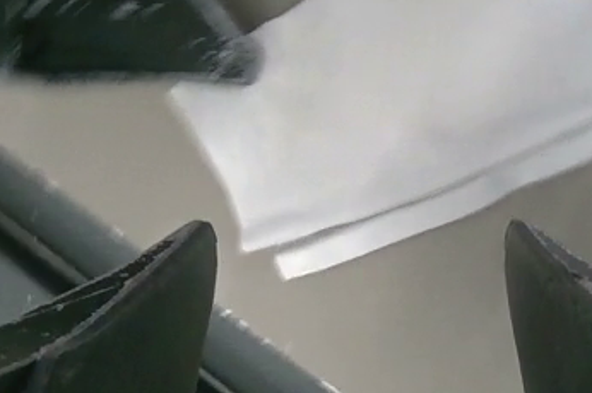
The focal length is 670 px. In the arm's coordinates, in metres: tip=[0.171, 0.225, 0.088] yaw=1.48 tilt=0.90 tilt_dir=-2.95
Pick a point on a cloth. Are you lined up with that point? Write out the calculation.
Cloth: at (515, 36)
Going straight down, the gripper lands at: (441, 202)
Gap right in the image ≈ 0.024 m
Gap up in the image ≈ 0.053 m
Image right, in the arm's axes = (cos(yaw), sin(yaw)) = (cos(1.48), sin(1.48)) = (0.091, 0.996)
Image up, in the arm's axes = (-sin(yaw), cos(yaw)) = (-0.996, 0.091)
Move = gap right * image right + gap up * image up = 0.024 * (0.091, 0.996) + 0.053 * (-0.996, 0.091) = (-0.051, 0.029) m
Goal = tip + move = (0.171, 0.225) + (-0.051, 0.029) = (0.120, 0.254) m
Distance to move = sqrt((-0.051)^2 + 0.029^2) = 0.059 m
Lined up (within 0.02 m)? 0.059 >= 0.02, so no
